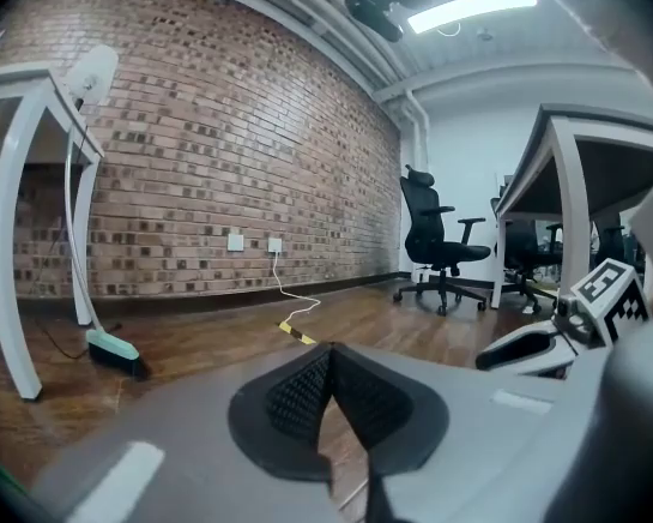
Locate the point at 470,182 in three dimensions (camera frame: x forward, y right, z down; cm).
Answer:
(176.1, 177.7, -95.1)

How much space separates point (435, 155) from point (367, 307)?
2279 mm

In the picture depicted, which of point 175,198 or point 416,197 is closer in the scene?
point 175,198

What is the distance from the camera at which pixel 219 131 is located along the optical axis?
79.3cm

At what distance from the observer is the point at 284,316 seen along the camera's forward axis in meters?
0.951

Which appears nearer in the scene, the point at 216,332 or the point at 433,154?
the point at 216,332

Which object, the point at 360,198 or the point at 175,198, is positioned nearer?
the point at 175,198

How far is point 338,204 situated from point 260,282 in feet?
3.024

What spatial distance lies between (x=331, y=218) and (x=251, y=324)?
40.36 inches

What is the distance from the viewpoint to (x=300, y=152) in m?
1.194

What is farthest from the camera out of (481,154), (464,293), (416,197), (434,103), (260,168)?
(434,103)

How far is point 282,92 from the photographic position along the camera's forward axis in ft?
3.289

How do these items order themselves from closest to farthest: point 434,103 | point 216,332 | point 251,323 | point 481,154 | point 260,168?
point 216,332
point 251,323
point 260,168
point 481,154
point 434,103

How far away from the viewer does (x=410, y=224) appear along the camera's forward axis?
2439 mm

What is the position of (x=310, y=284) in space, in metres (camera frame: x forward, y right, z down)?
(1.386, -0.120, 0.180)

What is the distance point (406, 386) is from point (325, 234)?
141.6 centimetres

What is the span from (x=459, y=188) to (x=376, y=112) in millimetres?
1465

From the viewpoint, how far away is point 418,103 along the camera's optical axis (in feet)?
5.463

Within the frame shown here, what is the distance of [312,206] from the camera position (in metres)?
1.326

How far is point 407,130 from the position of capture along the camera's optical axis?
2342 mm

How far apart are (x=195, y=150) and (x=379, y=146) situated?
201.5 centimetres

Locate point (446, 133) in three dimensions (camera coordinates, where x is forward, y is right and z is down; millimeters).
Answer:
(1859, 1637, -1727)

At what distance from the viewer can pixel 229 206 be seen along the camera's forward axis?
0.912 metres
